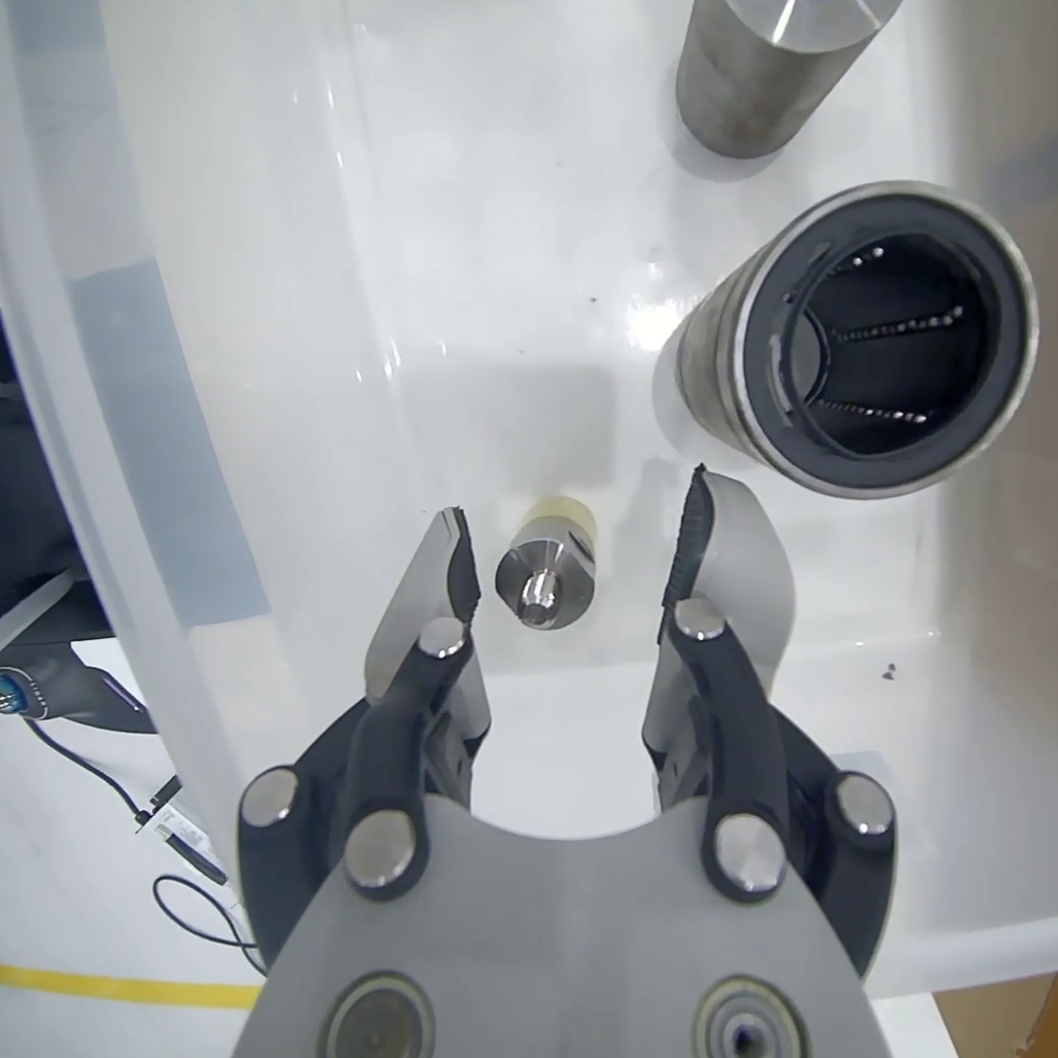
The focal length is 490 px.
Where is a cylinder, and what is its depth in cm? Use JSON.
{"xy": [872, 348], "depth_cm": 11.2}
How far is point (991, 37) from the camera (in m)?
0.105
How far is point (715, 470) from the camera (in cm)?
15.6
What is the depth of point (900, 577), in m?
0.164
